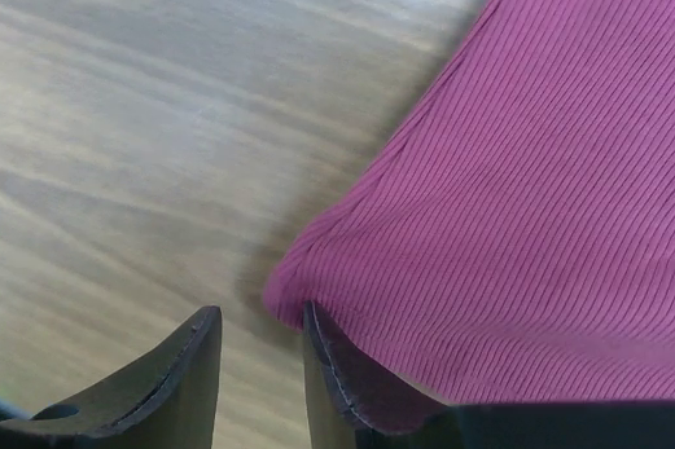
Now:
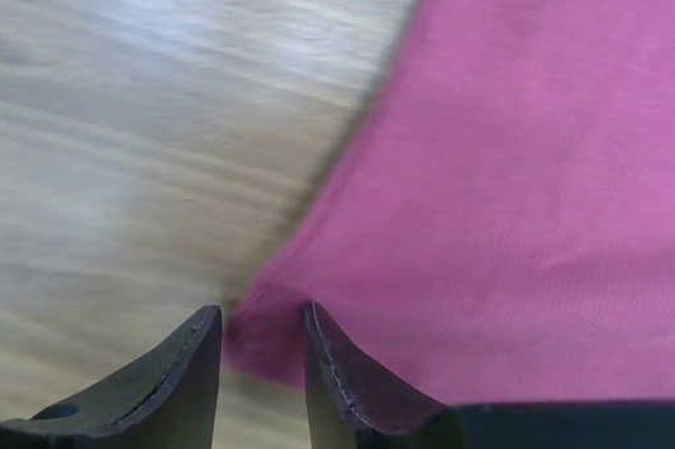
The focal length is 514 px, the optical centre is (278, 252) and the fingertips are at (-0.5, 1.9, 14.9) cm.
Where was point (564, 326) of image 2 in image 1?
[656, 331]
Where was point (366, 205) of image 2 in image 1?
[432, 166]
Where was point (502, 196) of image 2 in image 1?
[603, 170]
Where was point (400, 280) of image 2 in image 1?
[464, 253]
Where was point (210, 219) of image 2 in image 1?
[266, 165]
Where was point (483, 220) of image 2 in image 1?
[576, 197]
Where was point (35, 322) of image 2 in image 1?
[98, 250]
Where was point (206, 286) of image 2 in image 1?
[258, 235]
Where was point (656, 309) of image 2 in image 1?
out of view
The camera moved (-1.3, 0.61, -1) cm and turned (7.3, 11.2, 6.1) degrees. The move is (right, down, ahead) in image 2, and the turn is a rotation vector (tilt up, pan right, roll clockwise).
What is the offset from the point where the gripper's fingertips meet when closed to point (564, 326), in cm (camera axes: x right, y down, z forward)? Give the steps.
Match in image 1: (656, 331)
Lens distortion: small, but the shift is too small to rely on once the turn is undone
Depth: about 15.5 cm
Right of the camera = (x - centre x) * depth / focal length = (564 - 278) * 15.5 / 514 = 8.6 cm
Down from the camera = (y - centre y) * depth / focal length = (326 - 252) * 15.5 / 514 = 2.2 cm
From the fingertips = (right, down, depth) - fingertips = (8.6, 2.2, 15.5) - (-0.5, 1.9, 14.9) = (9.1, 0.3, 0.6) cm
Between the fingers? no
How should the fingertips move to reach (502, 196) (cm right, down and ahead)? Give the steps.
Match in image 1: (603, 170)
Lens distortion: small
Without the rotation = (603, 170) rotated by (-7.3, -11.2, -6.1) degrees = (467, 215)
Shift in x = 467 - 502 = -35 px
Pixels from centre = 467 - 278 = 189 px
Depth = (focal length * move right - pixels from centre * move ahead) / shift = (514 * (-1.3) - 189 * (-1)) / (-35) = (-668.2 - (-189)) / (-35) = -479.2 / (-35) = 13.7 cm
Right of the camera = (x - centre x) * depth / focal length = (502 - 278) * 13.7 / 514 = 6.0 cm
Down from the camera = (y - centre y) * depth / focal length = (196 - 252) * 13.7 / 514 = -1.5 cm
From the fingertips = (right, down, depth) - fingertips = (6.0, -1.5, 13.7) - (-0.5, 1.9, 14.9) = (6.5, -3.4, -1.2) cm
Between the fingers? no
